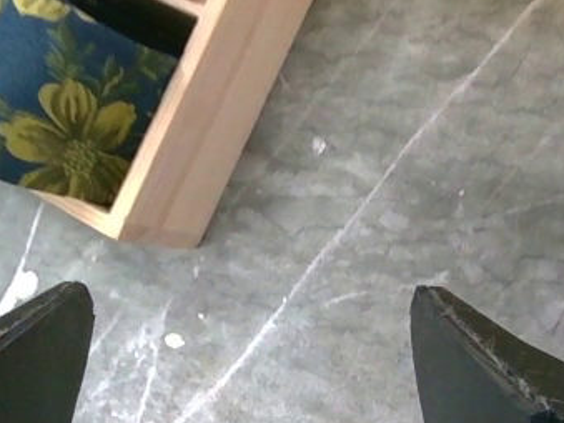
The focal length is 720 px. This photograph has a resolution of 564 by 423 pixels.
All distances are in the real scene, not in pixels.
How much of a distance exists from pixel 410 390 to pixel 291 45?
136mm

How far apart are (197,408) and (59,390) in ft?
0.507

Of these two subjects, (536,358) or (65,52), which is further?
(65,52)

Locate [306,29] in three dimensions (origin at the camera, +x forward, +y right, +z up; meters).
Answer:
(0.279, 0.010, 0.070)

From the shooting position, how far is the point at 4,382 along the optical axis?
0.105m

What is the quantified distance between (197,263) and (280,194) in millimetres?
44

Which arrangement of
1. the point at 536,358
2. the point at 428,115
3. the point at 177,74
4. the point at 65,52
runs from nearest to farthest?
1. the point at 536,358
2. the point at 65,52
3. the point at 177,74
4. the point at 428,115

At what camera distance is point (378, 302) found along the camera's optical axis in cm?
25.6

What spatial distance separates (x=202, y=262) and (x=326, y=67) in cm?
8.9

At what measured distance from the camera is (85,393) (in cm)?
29.8

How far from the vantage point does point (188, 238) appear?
0.277 m

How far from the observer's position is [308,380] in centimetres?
26.3

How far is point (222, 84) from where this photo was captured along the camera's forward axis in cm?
24.9

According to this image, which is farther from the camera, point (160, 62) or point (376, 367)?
point (376, 367)

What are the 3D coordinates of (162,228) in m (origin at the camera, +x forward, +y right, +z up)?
(0.257, -0.043, -0.006)

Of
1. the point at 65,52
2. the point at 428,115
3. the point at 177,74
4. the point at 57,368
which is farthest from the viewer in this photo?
the point at 428,115

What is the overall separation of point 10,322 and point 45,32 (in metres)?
0.117

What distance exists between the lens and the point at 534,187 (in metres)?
0.240

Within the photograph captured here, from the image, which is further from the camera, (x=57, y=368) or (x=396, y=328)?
(x=396, y=328)

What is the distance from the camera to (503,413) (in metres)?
0.090

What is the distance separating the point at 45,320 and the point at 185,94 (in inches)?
4.89

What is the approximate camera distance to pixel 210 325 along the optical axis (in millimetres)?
280

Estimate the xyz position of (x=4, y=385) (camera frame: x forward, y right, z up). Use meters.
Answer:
(0.105, -0.040, -0.025)
